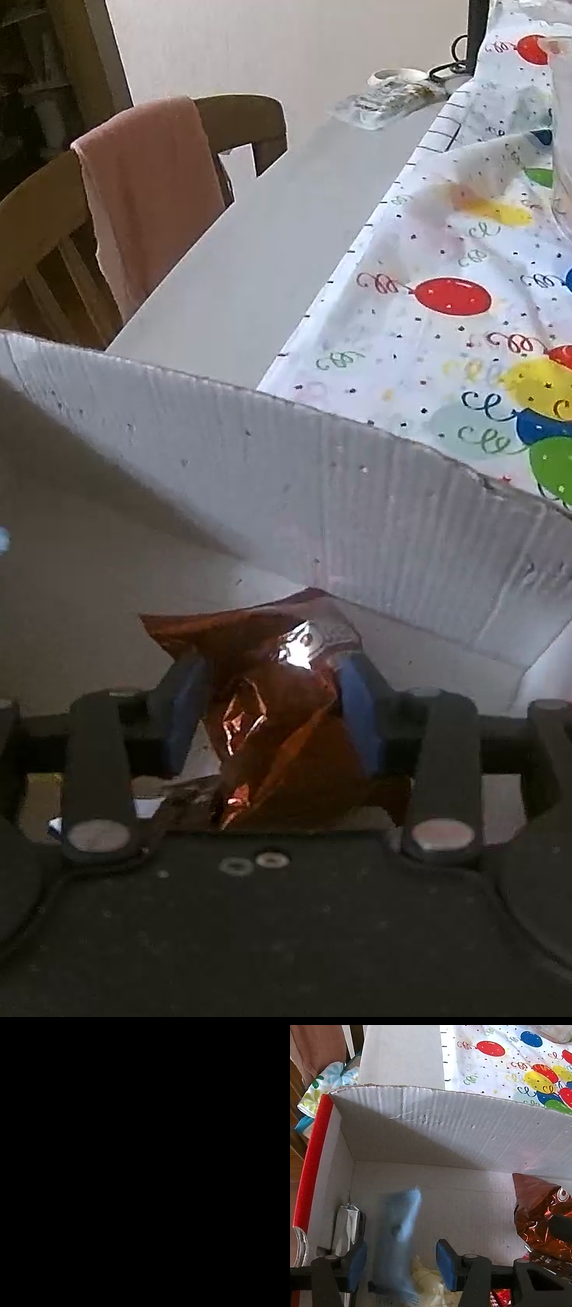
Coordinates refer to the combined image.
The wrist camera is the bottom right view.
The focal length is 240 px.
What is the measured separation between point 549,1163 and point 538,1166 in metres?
0.013

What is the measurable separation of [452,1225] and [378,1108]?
0.415 feet

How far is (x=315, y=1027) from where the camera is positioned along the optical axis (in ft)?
1.410

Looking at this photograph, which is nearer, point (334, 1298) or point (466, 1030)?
point (334, 1298)

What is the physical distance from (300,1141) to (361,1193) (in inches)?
15.13

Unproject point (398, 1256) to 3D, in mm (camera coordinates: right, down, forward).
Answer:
(-26, 75, 188)

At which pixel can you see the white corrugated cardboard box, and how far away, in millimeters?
(468,1129), 185 millimeters

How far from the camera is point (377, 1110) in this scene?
0.164 meters

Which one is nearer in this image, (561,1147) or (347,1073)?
(561,1147)

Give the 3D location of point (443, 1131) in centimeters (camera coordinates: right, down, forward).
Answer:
(1.0, -2.8, 18.7)

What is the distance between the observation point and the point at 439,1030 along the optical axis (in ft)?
1.118

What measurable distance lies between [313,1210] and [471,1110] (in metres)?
0.123

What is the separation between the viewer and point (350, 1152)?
21.4 cm

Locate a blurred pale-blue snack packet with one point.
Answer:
[399, 1231]

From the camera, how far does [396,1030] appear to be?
333 millimetres

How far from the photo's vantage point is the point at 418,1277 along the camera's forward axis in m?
0.184

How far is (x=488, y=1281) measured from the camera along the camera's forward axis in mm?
76

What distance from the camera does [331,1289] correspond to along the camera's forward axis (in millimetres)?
66

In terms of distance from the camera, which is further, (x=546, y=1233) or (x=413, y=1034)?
(x=413, y=1034)
